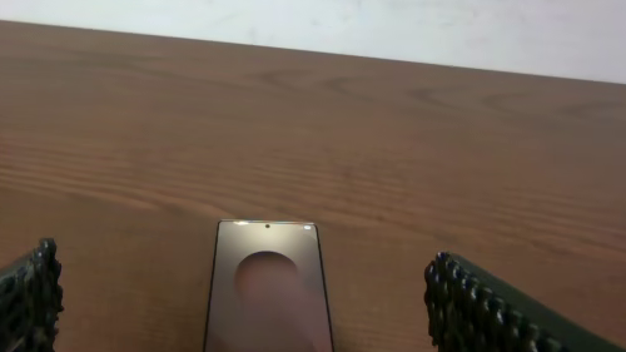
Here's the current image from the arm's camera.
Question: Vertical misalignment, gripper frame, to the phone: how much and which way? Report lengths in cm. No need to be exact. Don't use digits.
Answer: Fifteen centimetres down.

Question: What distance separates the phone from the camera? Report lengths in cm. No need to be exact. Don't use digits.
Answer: Twenty-six centimetres.

